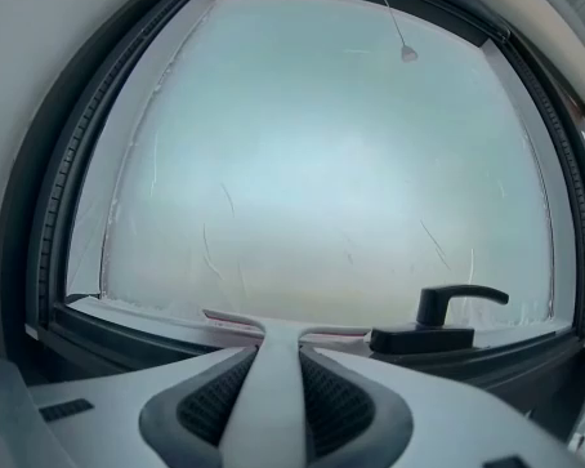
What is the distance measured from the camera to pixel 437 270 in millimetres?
190

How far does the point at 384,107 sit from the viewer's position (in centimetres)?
23.4

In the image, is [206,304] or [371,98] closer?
[206,304]

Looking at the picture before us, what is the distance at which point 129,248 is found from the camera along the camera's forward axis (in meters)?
0.191

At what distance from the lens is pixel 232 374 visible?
7.6 cm

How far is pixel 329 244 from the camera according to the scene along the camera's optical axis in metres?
0.194

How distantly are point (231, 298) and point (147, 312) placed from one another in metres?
0.099

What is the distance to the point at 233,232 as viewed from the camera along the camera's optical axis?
0.195 meters

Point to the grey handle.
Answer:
(268, 415)

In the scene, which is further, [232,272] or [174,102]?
[174,102]

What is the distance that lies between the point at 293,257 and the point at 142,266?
17.5 cm

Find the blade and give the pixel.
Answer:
(282, 334)

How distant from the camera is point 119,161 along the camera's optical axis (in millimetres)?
204

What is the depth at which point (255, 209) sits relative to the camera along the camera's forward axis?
0.201 m

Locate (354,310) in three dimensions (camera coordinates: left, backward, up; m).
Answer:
(-0.063, -0.180, -0.074)

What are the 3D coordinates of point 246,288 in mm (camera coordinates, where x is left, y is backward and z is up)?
(45, -184, -53)

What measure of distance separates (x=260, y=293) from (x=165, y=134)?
0.244 m
